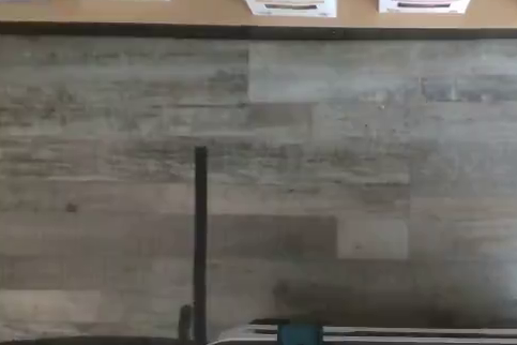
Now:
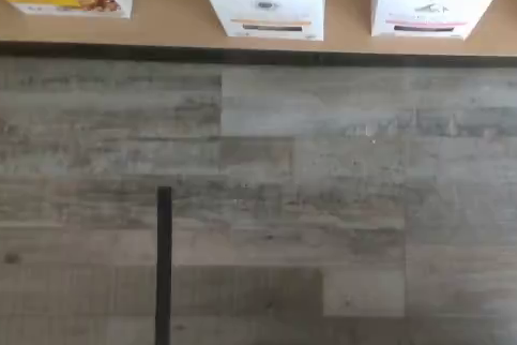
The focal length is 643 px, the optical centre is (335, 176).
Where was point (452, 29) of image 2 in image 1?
[449, 5]
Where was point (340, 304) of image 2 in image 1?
[352, 248]
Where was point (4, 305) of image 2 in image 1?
[67, 248]
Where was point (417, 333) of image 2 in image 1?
[420, 274]
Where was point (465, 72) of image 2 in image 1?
[465, 43]
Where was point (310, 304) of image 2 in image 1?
[327, 249]
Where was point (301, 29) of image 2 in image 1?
[315, 7]
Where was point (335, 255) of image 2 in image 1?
[348, 206]
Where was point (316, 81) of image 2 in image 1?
[332, 53]
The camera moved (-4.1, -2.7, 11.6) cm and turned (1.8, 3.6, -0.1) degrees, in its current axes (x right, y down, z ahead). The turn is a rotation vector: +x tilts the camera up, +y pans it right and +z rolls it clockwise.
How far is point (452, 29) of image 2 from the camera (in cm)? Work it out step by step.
Match in image 1: (449, 5)
Lens distortion: small
With the camera's turn undone = (449, 5) rotated by (-1.8, -3.6, 0.1) degrees = (407, 28)
Parallax in x = 407 − 452 = -45 px
Pixels from centre = 407 − 335 = 72 px
Depth = (focal length × move right − pixels from centre × move ahead) ÷ parallax = (643 × (-4.1) − 72 × 11.6) ÷ (-45) = (-2636.3 − 835.2) ÷ (-45) = -3471.5 ÷ (-45) = 77.1 cm
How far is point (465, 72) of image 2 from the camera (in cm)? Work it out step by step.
Match in image 1: (465, 43)
Lens distortion: small
With the camera's turn undone = (465, 43) rotated by (-1.8, -3.6, 0.1) degrees = (423, 65)
Parallax in x = 423 − 465 = -42 px
Pixels from centre = 423 − 335 = 88 px
Depth = (focal length × move right − pixels from centre × move ahead) ÷ parallax = (643 × (-4.1) − 88 × 11.6) ÷ (-42) = (-2636.3 − 1020.8) ÷ (-42) = -3657.1 ÷ (-42) = 87.1 cm
